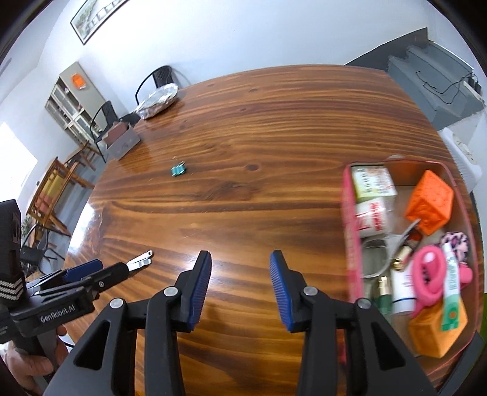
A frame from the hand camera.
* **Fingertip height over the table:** 9.4cm.
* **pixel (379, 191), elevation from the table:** 4.8cm.
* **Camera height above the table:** 21.8cm.
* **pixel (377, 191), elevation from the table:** 4.8cm.
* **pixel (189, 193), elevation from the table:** 0.0cm.
